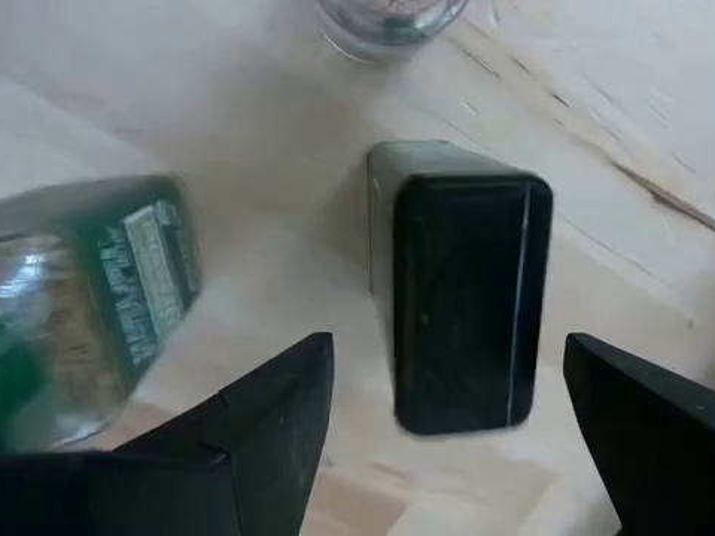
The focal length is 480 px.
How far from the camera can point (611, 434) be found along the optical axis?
82mm

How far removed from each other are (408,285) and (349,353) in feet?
0.341

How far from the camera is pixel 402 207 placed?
3.52 inches

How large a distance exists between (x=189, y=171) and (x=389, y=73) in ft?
0.241

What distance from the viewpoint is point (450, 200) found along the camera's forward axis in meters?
0.088

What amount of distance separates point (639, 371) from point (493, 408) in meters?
0.033

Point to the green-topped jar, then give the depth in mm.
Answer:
(55, 335), 89 mm

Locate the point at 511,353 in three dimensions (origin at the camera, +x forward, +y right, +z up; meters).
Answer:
(0.099, 0.033, -0.018)

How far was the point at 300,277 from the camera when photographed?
0.592 ft

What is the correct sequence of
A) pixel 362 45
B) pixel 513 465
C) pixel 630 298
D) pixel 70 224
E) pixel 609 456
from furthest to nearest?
pixel 513 465, pixel 630 298, pixel 362 45, pixel 70 224, pixel 609 456

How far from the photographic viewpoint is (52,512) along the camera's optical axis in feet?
0.124

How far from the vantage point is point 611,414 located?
0.081 meters

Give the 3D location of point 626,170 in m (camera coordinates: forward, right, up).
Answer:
(0.171, 0.101, 0.037)

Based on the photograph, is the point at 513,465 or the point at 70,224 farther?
the point at 513,465

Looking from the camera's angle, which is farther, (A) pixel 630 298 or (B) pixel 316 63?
(A) pixel 630 298

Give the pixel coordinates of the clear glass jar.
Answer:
(391,23)

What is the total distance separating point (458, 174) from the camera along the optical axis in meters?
0.090

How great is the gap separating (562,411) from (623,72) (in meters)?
0.141

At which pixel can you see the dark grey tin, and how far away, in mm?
(465, 298), 94 mm

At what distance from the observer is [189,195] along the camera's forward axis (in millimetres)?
169
